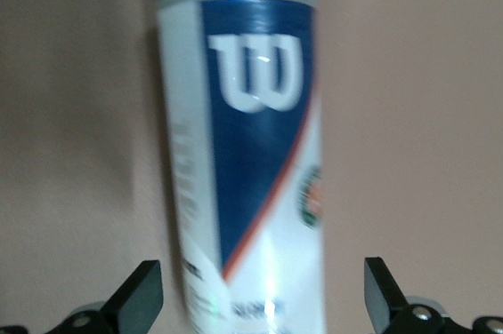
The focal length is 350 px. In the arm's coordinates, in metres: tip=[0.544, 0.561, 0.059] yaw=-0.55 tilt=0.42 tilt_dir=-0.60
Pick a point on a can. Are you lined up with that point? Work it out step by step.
Can: pixel (250, 194)
Going straight down, the gripper lands at: (264, 266)
Gap right in the image ≈ -0.008 m
Gap up in the image ≈ 0.038 m
Image right, in the arm's axes = (cos(yaw), sin(yaw)) = (cos(-0.55), sin(-0.55)) = (0.853, -0.523)
Image up, in the arm's axes = (-sin(yaw), cos(yaw)) = (0.523, 0.853)
Move = gap right × image right + gap up × image up = -0.008 × (0.853, -0.523) + 0.038 × (0.523, 0.853) = (0.013, 0.037) m
Target = tip + move = (0.544, 0.561) + (0.013, 0.037) = (0.557, 0.598) m
Length of the move = √(0.013² + 0.037²) = 0.039 m
Lined up (within 0.02 m)? 0.039 ≥ 0.02, so no
